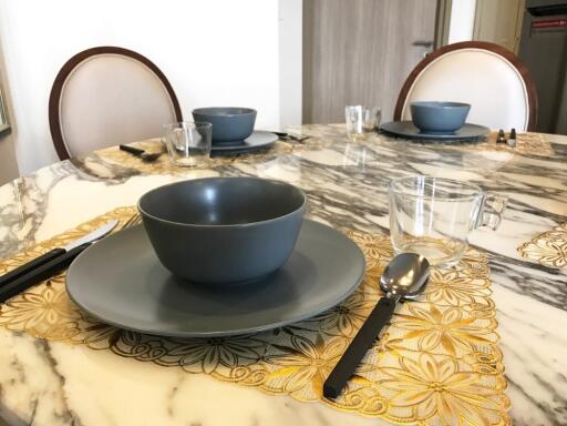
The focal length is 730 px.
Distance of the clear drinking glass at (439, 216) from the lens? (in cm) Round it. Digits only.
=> 75
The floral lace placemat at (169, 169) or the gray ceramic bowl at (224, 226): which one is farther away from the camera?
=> floral lace placemat
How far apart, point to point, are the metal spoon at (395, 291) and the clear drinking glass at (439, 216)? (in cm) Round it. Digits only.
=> 13
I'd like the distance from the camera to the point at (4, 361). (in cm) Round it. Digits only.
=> 57
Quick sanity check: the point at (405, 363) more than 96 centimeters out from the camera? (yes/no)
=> No
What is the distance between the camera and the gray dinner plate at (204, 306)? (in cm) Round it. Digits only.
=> 60
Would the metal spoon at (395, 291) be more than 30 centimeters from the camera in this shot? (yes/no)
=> Yes
